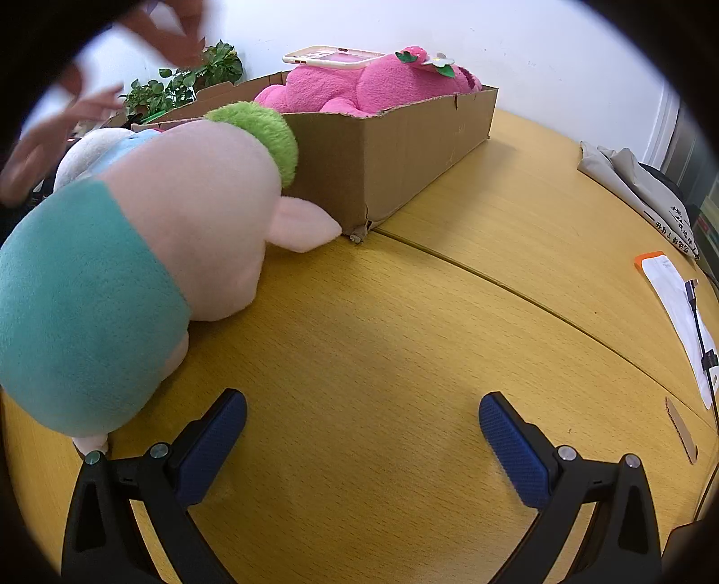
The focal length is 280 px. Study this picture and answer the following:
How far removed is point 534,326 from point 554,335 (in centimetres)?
1.6

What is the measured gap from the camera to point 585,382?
12.1 cm

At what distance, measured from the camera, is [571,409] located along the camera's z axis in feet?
0.37

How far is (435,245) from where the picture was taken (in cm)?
18.7

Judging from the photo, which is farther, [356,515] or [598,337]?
[598,337]

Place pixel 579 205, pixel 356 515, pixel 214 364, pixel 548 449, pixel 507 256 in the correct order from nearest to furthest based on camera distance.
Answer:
1. pixel 548 449
2. pixel 356 515
3. pixel 214 364
4. pixel 507 256
5. pixel 579 205

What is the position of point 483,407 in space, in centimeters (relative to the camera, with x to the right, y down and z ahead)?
(5.4, 4.4, 11.0)

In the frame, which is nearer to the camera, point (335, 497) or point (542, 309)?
point (335, 497)

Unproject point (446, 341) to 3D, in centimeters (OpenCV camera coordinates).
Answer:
(4.5, 1.7, 14.3)

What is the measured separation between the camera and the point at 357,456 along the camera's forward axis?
112mm

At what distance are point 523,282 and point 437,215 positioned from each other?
0.09 meters

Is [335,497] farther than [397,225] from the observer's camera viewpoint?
No

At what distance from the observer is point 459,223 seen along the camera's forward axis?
202 mm

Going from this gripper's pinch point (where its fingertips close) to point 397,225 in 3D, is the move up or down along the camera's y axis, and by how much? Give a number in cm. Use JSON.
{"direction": "up", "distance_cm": 10.0}

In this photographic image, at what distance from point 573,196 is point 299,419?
1.230 ft

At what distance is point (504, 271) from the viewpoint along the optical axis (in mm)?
171

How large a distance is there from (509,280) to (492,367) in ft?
0.23

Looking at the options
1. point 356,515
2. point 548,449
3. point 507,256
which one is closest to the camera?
point 548,449

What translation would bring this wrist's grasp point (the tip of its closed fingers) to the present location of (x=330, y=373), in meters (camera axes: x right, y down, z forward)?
(-0.016, -0.005, 0.005)

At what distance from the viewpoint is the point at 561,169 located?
0.30 meters

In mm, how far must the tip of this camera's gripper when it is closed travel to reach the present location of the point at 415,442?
37

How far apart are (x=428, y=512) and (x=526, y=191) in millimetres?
303

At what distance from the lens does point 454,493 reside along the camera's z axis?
9.8 cm

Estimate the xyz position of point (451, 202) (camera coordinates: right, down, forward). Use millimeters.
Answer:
(78, -93, 218)

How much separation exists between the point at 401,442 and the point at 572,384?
4.15 inches

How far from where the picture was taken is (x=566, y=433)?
106 mm

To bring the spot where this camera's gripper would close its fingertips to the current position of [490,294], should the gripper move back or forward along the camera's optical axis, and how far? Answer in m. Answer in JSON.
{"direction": "forward", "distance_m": 0.032}
